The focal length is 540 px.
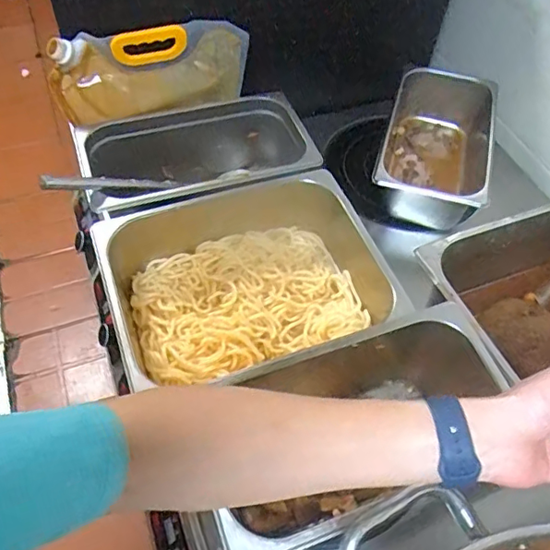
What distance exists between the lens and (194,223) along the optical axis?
0.74m

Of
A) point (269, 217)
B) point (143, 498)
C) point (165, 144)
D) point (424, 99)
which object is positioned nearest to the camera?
point (143, 498)

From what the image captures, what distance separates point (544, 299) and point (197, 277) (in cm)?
53.1

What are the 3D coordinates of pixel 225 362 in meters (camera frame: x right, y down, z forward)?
(-0.059, 0.103, 0.646)

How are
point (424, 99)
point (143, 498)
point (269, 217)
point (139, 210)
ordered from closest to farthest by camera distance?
point (143, 498)
point (139, 210)
point (269, 217)
point (424, 99)

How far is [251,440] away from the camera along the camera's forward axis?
361 mm

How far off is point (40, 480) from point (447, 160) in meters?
0.88

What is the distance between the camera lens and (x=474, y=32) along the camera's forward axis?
0.99 meters

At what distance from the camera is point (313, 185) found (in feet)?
2.41

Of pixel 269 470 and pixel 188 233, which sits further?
pixel 188 233

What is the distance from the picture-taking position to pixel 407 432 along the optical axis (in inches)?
14.30

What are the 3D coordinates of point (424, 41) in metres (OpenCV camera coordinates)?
(0.285, -0.445, 1.036)

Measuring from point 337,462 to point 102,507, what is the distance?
0.15 meters

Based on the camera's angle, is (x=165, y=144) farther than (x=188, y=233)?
Yes

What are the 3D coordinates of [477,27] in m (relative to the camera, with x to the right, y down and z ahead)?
(0.368, -0.450, 0.989)

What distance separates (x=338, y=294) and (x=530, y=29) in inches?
23.21

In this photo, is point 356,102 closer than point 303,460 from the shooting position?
No

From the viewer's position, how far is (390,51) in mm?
1016

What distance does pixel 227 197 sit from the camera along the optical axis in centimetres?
72.7

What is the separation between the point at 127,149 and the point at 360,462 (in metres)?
0.63

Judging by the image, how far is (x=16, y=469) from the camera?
28.3cm

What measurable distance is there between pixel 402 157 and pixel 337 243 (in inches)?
11.19

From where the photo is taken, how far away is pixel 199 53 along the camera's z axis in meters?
0.78
